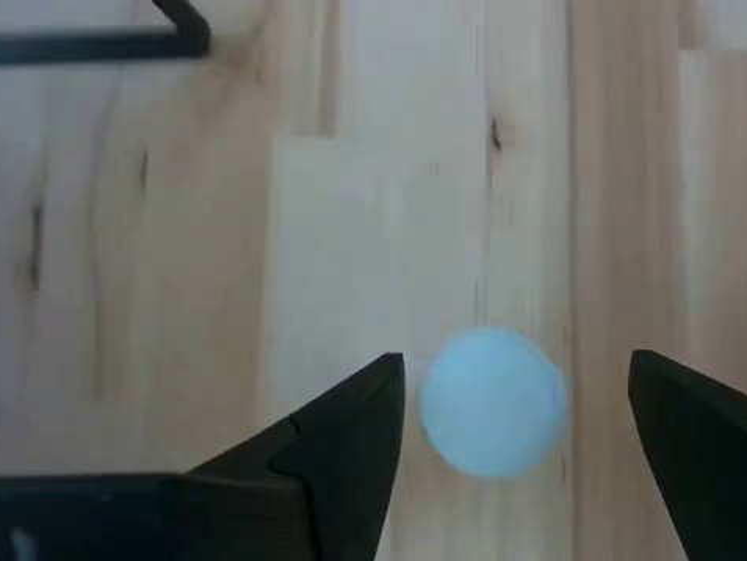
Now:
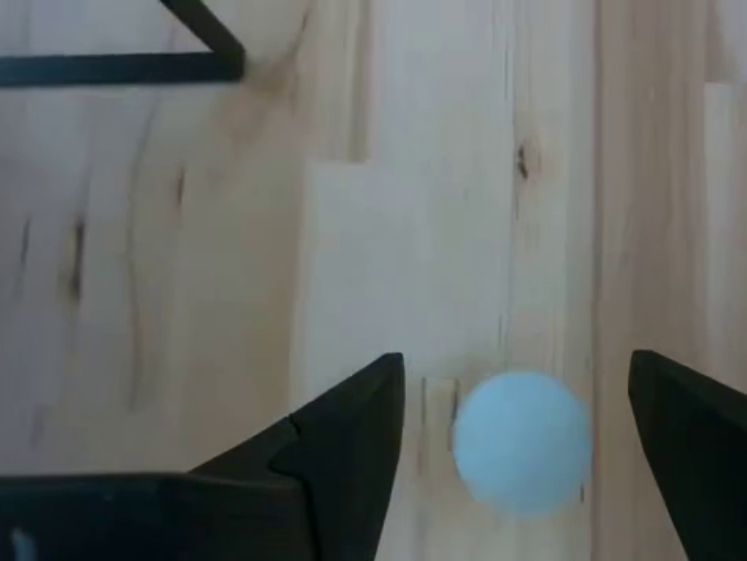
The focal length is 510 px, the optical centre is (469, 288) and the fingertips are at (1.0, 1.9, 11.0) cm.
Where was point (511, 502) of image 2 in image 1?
[485, 470]
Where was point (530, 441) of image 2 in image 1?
[502, 405]
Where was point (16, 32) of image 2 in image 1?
out of view
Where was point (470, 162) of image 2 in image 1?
[442, 136]
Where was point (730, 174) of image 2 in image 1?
[707, 142]
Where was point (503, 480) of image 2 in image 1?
[477, 448]
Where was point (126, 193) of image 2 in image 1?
[87, 174]
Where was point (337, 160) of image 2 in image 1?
[306, 136]
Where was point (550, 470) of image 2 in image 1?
[524, 435]
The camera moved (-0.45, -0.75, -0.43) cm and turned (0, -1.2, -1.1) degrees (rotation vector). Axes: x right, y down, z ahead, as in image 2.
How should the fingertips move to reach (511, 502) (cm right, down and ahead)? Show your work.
In image 1: (485, 470)
Lens distortion: small
Without the rotation = (485, 470) rotated by (0, 1.2, 1.1) degrees = (492, 471)
Shift in y = 471 - 502 = -31 px
Pixels from centre = 471 - 288 = 183 px
Depth = (focal length * move down - pixels from centre * move ahead) / shift = (510 * (-0.75) - 183 * (-0.43)) / (-31) = (-382.5 - (-78.69)) / (-31) = -303.81 / (-31) = 9.8 cm
Right of the camera = (x - centre x) * depth / focal length = (511 - 469) * 9.8 / 510 = 0.8 cm
Down from the camera = (y - centre y) * depth / focal length = (502 - 288) * 9.8 / 510 = 4.1 cm
From the fingertips = (right, down, depth) - fingertips = (0.8, 4.1, 9.8) - (1.0, 1.9, 11.0) = (-0.2, 2.2, -1.2) cm
Is that point where the fingertips would close? maybe
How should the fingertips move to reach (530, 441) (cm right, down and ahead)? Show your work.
In image 1: (502, 405)
Lens distortion: small
Without the rotation = (502, 405) rotated by (0, 1.2, 1.1) degrees = (510, 406)
Shift in y = 406 - 441 = -35 px
Pixels from centre = 406 - 288 = 118 px
Depth = (focal length * move down - pixels from centre * move ahead) / shift = (510 * (-0.75) - 118 * (-0.43)) / (-35) = (-382.5 - (-50.74)) / (-35) = -331.76 / (-35) = 9.5 cm
Right of the camera = (x - centre x) * depth / focal length = (530 - 469) * 9.5 / 510 = 1.1 cm
Down from the camera = (y - centre y) * depth / focal length = (441 - 288) * 9.5 / 510 = 2.9 cm
From the fingertips = (right, down, depth) - fingertips = (1.1, 2.9, 9.5) - (1.0, 1.9, 11.0) = (0.1, 1.0, -1.5) cm
Is that point where the fingertips would close? yes
